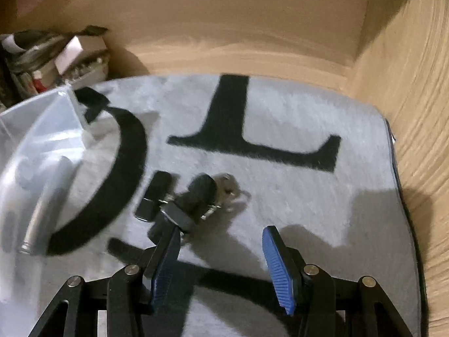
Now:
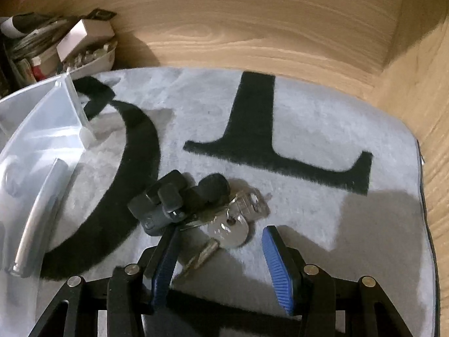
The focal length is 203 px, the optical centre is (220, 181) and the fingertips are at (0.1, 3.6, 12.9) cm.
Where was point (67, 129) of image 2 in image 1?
[69, 132]
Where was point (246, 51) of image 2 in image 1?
[225, 56]
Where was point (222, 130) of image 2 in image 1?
[200, 125]
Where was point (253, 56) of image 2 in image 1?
[232, 60]
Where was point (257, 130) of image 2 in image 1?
[230, 123]
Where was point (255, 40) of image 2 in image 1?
[234, 45]
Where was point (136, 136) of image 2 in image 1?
[128, 136]
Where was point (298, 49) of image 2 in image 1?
[274, 50]
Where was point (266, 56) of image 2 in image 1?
[244, 59]
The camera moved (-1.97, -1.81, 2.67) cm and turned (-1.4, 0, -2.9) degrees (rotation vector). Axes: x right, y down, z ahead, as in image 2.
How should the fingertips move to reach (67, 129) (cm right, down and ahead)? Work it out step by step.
In image 1: (69, 132)
Lens distortion: too large to triangulate
Estimated depth ≈ 15.2 cm
Right of the camera ≈ -15.0 cm
Down from the camera ≈ -5.1 cm
From the fingertips = (right, down, depth) - fingertips = (-15.0, -5.1, 15.2) - (0.1, 3.6, 12.9) = (-15.1, -8.7, 2.3) cm
Between the fingers? no
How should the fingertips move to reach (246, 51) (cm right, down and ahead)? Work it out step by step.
In image 1: (225, 56)
Lens distortion: too large to triangulate
Estimated depth ≈ 25.1 cm
Right of the camera ≈ 3.8 cm
Down from the camera ≈ -19.1 cm
From the fingertips = (right, down, depth) - fingertips = (3.8, -19.1, 25.1) - (0.1, 3.6, 12.9) = (3.7, -22.7, 12.2) cm
Between the fingers? no
